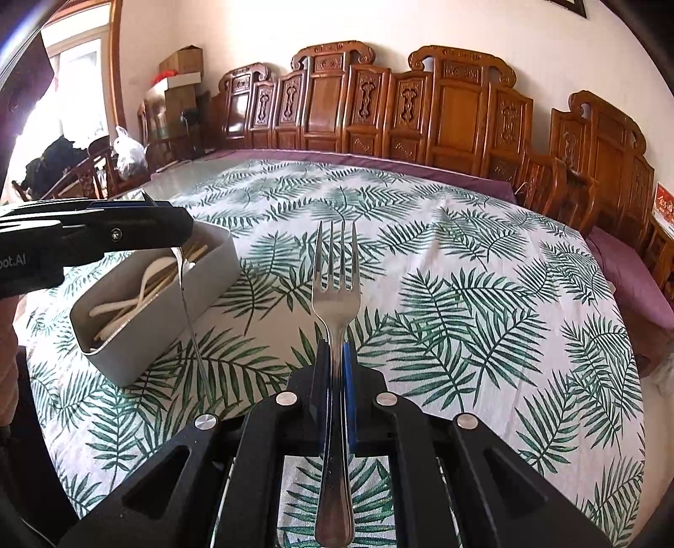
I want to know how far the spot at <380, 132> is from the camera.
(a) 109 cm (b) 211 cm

(a)

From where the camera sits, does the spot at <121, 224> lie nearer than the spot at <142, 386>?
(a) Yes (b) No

(a)

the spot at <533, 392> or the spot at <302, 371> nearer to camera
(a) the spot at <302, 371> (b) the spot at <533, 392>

(a)

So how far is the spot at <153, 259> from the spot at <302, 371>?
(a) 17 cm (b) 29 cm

(b)

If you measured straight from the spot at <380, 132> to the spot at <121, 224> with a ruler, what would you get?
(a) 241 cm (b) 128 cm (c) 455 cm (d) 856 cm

(b)

